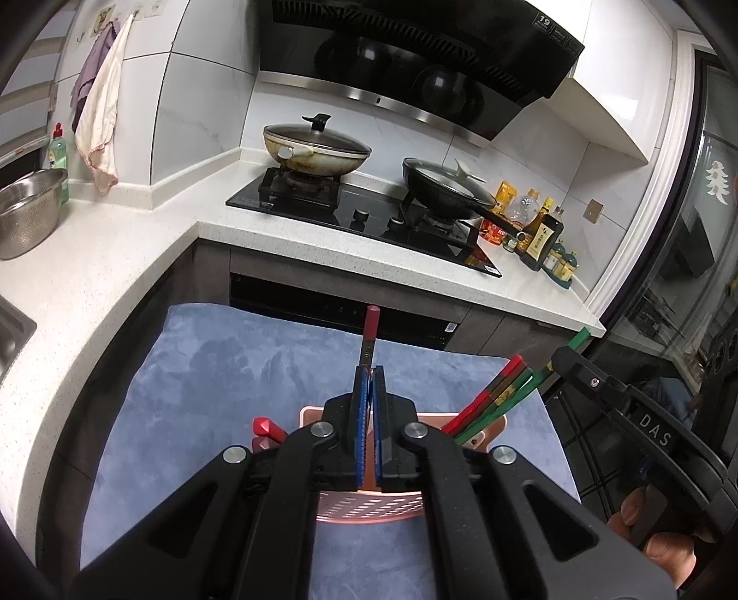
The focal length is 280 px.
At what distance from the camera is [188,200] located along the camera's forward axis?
0.55 metres

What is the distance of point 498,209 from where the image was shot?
3.490 feet

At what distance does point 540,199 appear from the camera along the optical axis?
1030mm

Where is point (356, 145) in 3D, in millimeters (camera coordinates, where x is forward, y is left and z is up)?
(715, 38, 434)

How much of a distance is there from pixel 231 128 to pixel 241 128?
0.316ft

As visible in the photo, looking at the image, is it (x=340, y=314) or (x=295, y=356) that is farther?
(x=340, y=314)

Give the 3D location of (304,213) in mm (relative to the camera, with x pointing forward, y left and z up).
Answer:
(654, 159, 210)

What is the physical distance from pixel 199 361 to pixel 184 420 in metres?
0.09

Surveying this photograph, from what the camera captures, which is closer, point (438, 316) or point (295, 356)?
point (295, 356)

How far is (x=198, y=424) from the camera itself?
0.858 feet

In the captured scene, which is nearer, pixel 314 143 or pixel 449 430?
pixel 449 430

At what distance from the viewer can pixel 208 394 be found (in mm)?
295

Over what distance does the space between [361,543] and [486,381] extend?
1.170ft

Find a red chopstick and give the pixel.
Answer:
[370, 330]

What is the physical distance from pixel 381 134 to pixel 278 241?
0.67 meters

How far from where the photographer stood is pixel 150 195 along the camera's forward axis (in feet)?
1.46

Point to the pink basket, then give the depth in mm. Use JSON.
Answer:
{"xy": [369, 508], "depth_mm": 188}

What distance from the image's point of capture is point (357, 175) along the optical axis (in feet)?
3.30

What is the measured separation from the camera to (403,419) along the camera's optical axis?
9.3 centimetres
